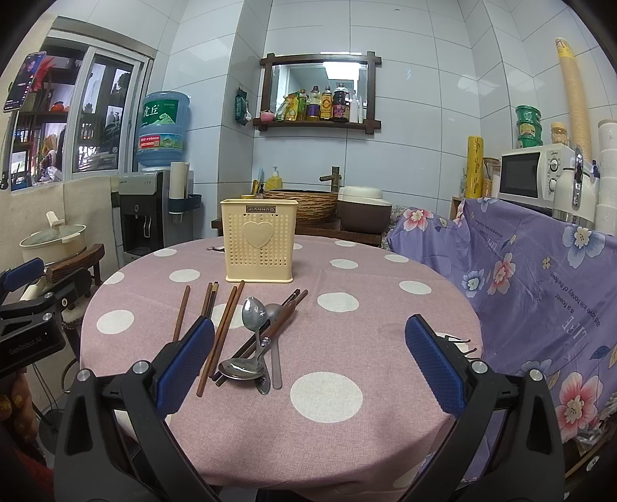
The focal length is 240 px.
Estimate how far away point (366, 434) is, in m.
0.153
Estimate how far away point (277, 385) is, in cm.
20.8
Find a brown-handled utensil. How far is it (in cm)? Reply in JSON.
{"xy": [187, 290], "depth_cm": 38.4}
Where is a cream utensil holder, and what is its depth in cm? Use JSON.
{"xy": [258, 227], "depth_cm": 41.7}
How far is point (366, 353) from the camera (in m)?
0.264
